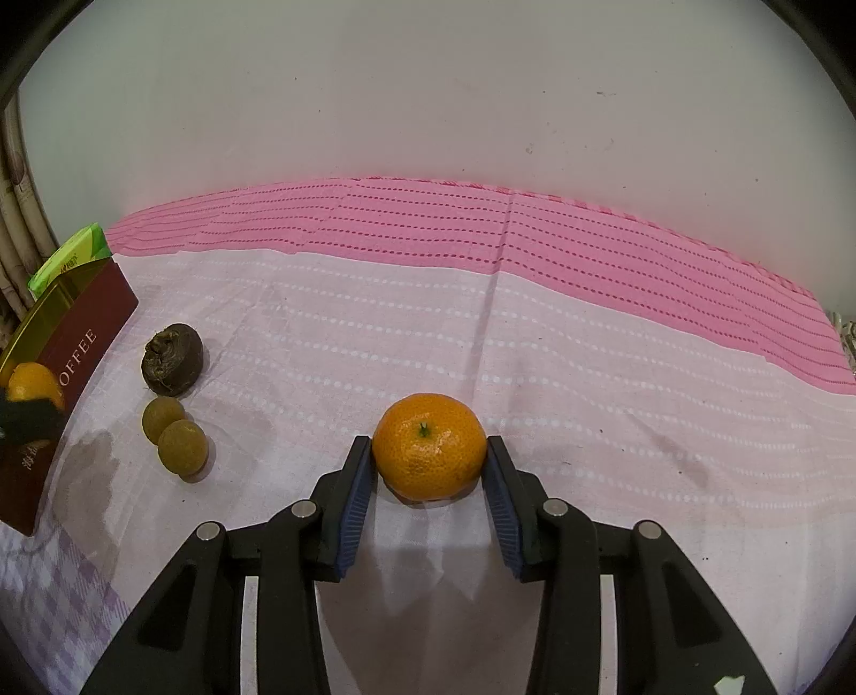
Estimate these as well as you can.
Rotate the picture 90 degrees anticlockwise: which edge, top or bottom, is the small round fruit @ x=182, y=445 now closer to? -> bottom
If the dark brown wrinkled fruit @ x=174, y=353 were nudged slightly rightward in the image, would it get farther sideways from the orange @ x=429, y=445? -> no
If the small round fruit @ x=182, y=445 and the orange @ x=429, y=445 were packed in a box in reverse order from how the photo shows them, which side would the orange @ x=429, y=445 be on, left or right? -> left
